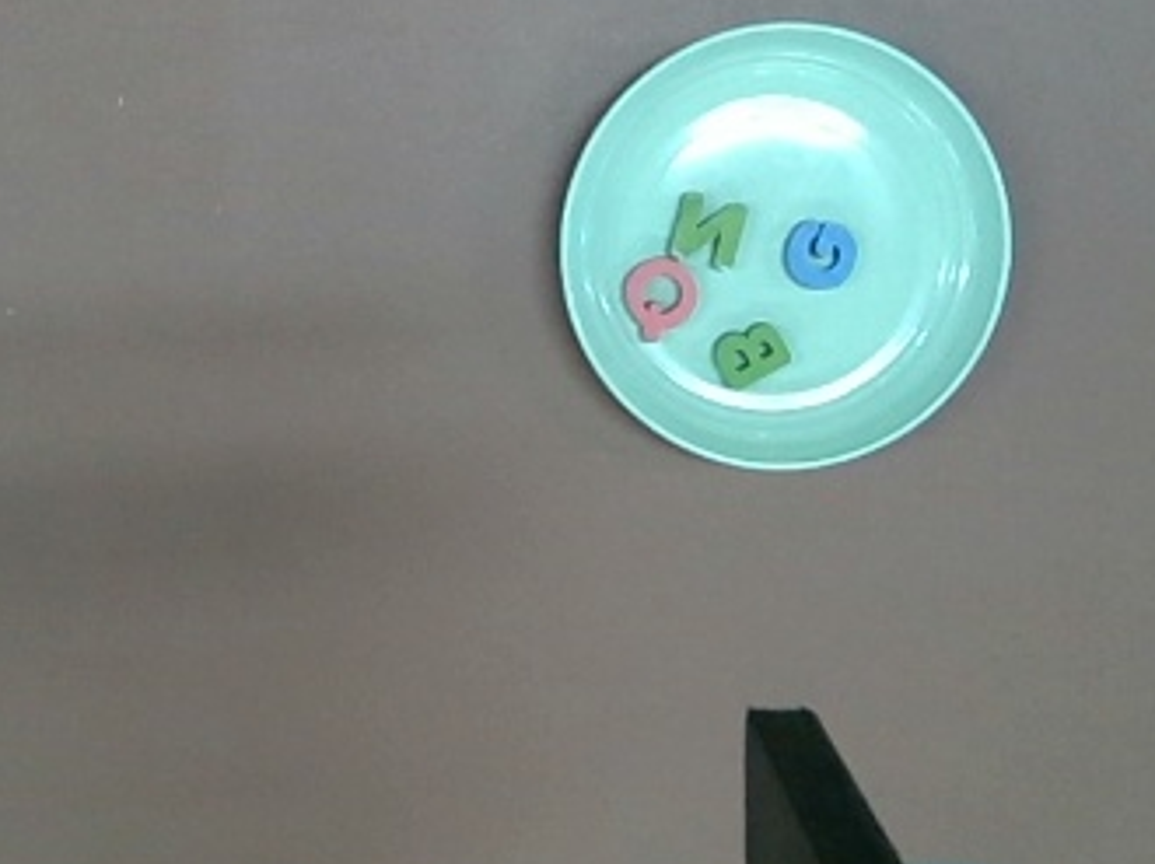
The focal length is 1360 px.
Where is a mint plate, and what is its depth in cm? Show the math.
Pixel: (883, 362)
Opposite edges: (558, 246), (1013, 246)
Span in pixels = 1013 - 558 = 455 px
Real span ~ 20.0 cm
Distance from the camera = focal length * real span / span in pixels = 1360 * 20.0 / 455 = 59.8 cm
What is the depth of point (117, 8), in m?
0.62
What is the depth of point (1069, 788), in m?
0.64
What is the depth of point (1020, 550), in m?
0.63
